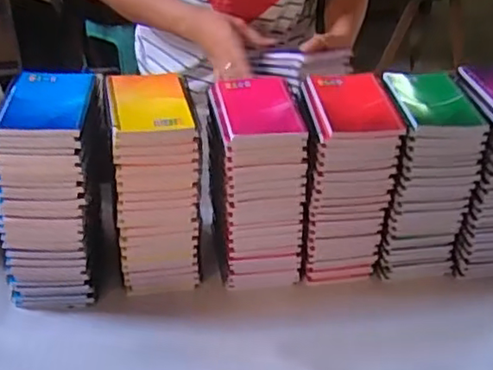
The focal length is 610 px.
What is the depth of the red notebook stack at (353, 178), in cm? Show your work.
Edge pixels: (353, 74), (354, 279)
True size: about 24.8 cm
Size in the image = sqrt((354 - 353)^2 + (279 - 74)^2) = 205 px
Depth = focal length * true size / size in the image = 610 * 24.8 / 205 = 73.8 cm
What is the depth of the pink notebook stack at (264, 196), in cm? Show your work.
Edge pixels: (257, 76), (264, 287)
True size: about 25.2 cm
Size in the image = sqrt((264 - 257)^2 + (287 - 76)^2) = 211 px
Depth = focal length * true size / size in the image = 610 * 25.2 / 211 = 72.9 cm
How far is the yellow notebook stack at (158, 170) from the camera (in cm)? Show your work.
Edge pixels: (148, 75), (163, 293)
True size: about 25.5 cm
Size in the image = sqrt((163 - 148)^2 + (293 - 75)^2) = 219 px
Depth = focal length * true size / size in the image = 610 * 25.5 / 219 = 71.0 cm
